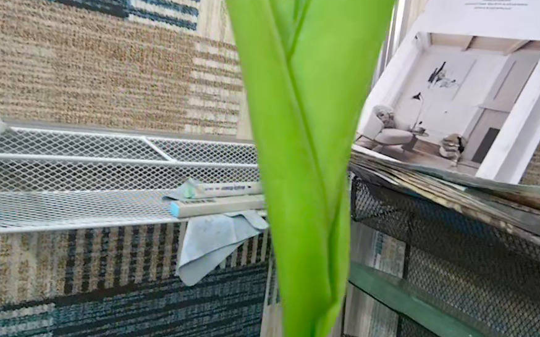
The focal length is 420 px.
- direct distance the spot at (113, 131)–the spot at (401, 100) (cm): 29.1
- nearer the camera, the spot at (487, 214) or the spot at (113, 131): spot at (487, 214)
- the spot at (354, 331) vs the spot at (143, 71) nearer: spot at (143, 71)
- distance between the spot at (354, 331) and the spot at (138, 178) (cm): 42.6
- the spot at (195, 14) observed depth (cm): 43.8
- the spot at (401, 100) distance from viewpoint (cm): 43.2
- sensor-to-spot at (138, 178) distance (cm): 39.3
